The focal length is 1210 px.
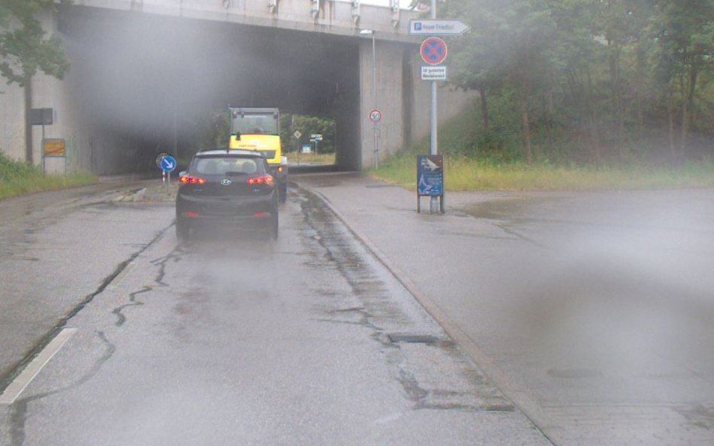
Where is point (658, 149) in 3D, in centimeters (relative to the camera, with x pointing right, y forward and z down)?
(1439, 5930, -343)

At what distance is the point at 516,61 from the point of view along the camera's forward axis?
51652mm

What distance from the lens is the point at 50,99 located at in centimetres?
5246

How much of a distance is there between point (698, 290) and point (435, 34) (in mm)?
15069

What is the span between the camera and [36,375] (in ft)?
26.1

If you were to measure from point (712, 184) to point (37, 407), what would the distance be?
3495 cm

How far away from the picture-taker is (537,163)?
48.2 m

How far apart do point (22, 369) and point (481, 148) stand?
52.8 m

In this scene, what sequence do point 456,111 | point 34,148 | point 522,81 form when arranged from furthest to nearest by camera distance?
point 456,111 > point 34,148 > point 522,81

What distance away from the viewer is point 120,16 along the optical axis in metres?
55.3

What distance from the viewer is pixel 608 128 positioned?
60831 millimetres

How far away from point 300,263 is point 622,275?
4.07 m

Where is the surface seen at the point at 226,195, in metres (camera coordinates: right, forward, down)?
(-2.12, 19.53, -0.43)

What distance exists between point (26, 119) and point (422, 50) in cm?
2914

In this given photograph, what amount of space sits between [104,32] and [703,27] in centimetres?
2975

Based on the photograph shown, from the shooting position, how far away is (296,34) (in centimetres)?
6113

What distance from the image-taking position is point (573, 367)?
838 cm

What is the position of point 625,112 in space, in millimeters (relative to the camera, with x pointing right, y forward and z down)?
(13644, 62733, -5409)

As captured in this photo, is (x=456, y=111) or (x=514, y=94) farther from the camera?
(x=456, y=111)

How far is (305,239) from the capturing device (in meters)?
20.1

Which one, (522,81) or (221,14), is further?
(221,14)

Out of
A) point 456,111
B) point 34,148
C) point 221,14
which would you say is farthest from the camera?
point 456,111
